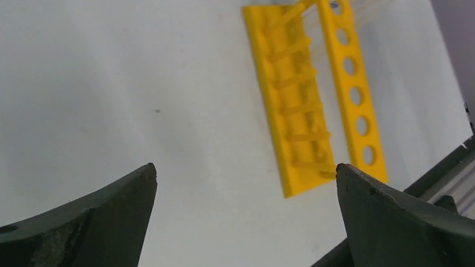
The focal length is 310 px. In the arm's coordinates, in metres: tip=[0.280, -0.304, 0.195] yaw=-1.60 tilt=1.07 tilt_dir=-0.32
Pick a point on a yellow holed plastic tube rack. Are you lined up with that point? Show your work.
Yellow holed plastic tube rack: pixel (280, 41)
Going straight down, the gripper lands at: (164, 172)
Gap right in the image ≈ 0.128 m
Gap up in the image ≈ 0.154 m
Image right, in the arm's axes = (cos(yaw), sin(yaw)) = (cos(-1.60), sin(-1.60)) = (-0.029, -1.000)
Image up, in the arm's axes = (-sin(yaw), cos(yaw)) = (1.000, -0.029)
Move = gap right × image right + gap up × image up = 0.128 × (-0.029, -1.000) + 0.154 × (1.000, -0.029) = (0.150, -0.132) m
Goal = tip + move = (0.280, -0.304) + (0.150, -0.132) = (0.430, -0.436) m
Length of the move = √(0.150² + (-0.132)²) = 0.200 m
Lined up (within 0.02 m)? 0.200 ≥ 0.02, so no
